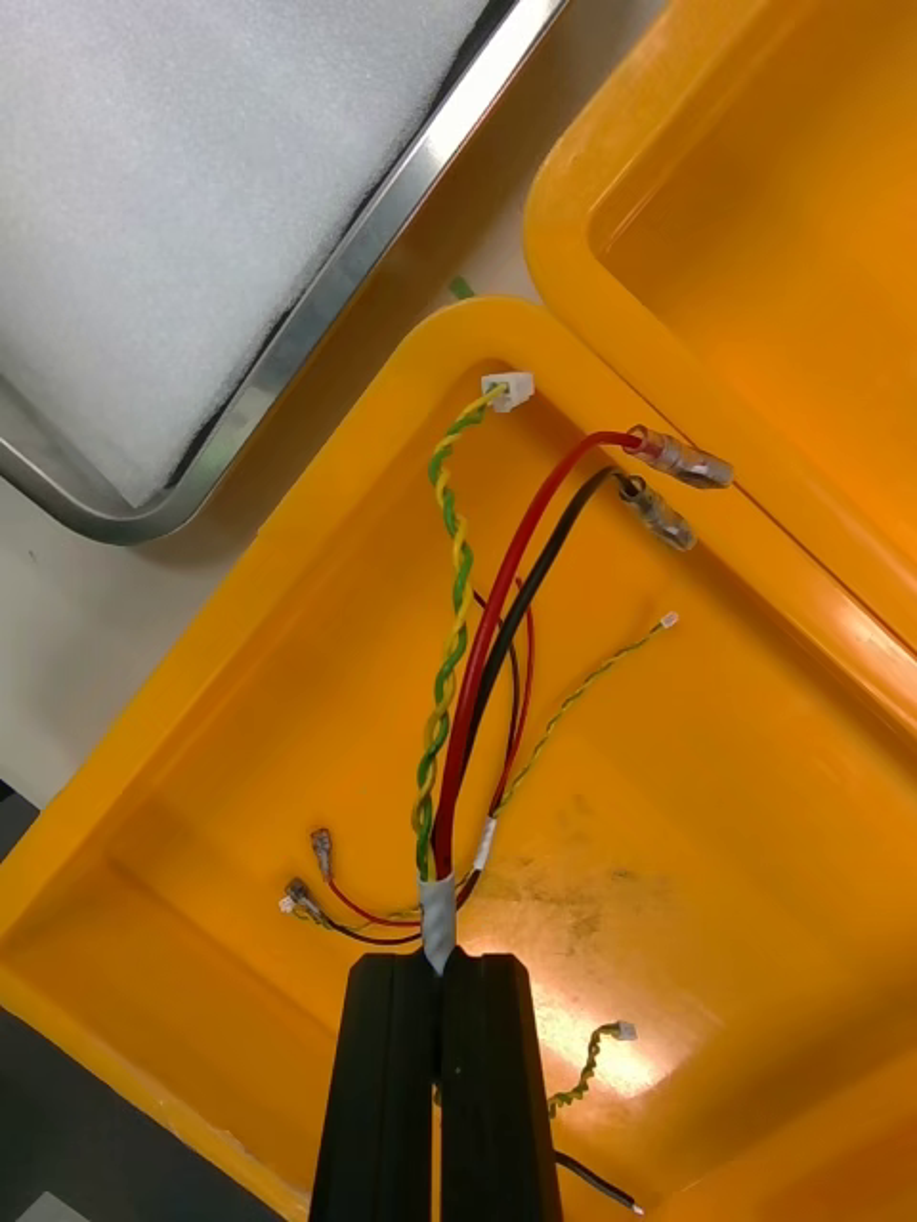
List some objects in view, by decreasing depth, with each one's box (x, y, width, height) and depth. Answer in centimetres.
- yellow plastic tray: [0, 300, 917, 922], 28.8 cm
- metal tray: [0, 0, 565, 544], 25.0 cm
- white foam sheet: [0, 0, 483, 504], 23.7 cm
- yellow plastic tray: [525, 0, 392, 647], 22.5 cm

